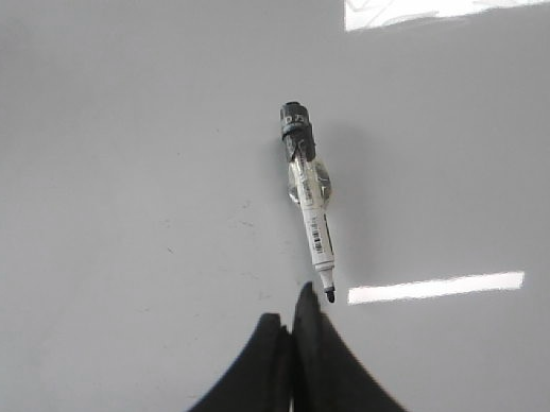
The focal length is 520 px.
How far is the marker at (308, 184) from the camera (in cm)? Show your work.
Physical span: about 12.8 cm
Edges: (298, 103), (322, 289)
Apparent span = sqrt((322 - 298)^2 + (289 - 103)^2) = 188 px
Distance from the camera = focal length * physical span / apparent span = 520 * 12.8 / 188 = 35.4 cm
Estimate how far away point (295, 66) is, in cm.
38.8
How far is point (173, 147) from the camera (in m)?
0.38
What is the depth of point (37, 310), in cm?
35.3
